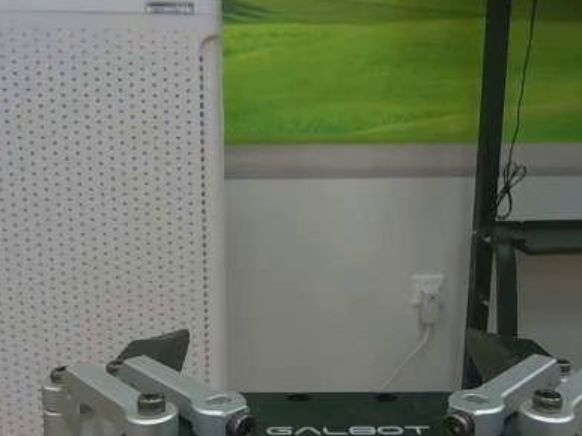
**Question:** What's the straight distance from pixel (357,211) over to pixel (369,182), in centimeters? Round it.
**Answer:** approx. 8cm

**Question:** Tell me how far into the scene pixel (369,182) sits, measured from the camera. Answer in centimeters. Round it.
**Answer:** approx. 149cm

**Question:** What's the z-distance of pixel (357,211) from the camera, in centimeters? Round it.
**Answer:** approx. 150cm

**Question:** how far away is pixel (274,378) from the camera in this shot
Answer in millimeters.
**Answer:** approx. 1586mm

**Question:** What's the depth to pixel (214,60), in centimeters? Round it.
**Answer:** approx. 91cm

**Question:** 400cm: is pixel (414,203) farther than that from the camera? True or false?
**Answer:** false

